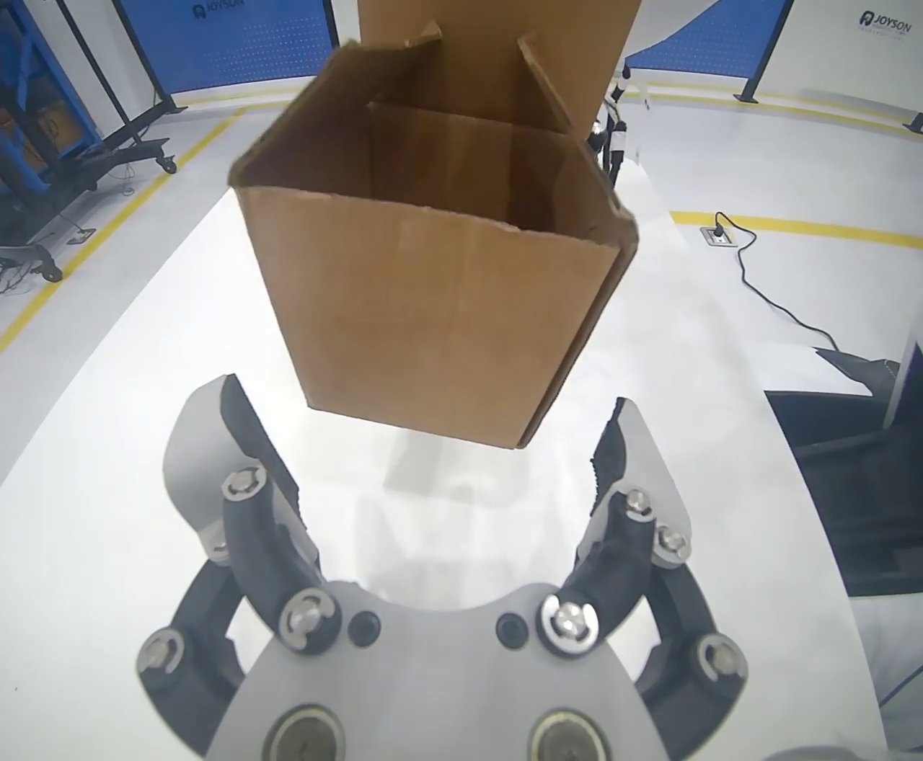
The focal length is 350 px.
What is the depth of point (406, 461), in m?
0.242
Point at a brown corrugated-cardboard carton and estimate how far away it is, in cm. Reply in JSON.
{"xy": [443, 241], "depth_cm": 7.4}
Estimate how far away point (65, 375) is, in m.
1.107
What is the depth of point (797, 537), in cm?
20.6
